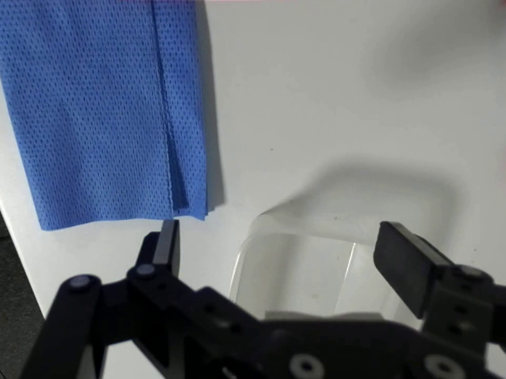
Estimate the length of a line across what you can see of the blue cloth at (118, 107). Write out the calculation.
True span ≈ 13.2 cm
Edge pixels: (10, 115), (201, 102)
Apparent span = √((201 - 10)² + (115 - 102)²) = 191 px
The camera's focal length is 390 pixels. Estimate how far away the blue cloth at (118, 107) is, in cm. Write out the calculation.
Distance = focal length · true span / apparent span = 390 · 13.2 / 191 = 27.0 cm
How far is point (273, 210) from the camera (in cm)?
29.7
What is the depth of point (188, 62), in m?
0.253
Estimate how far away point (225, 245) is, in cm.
30.9
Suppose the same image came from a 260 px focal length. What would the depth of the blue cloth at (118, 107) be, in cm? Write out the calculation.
Distance = focal length · true span / apparent span = 260 · 13.2 / 191 = 18.0 cm
